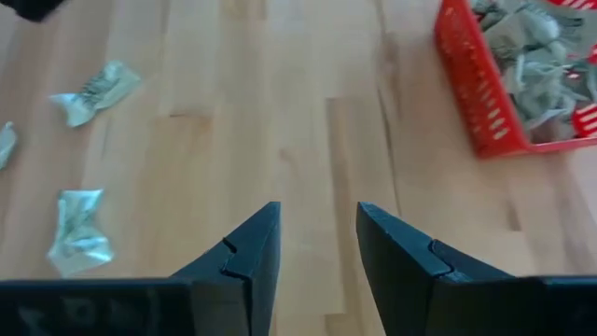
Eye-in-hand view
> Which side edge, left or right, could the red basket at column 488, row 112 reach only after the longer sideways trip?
Left
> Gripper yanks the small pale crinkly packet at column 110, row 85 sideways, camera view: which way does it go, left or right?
Right
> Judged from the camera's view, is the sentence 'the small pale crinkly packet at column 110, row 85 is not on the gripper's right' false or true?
True
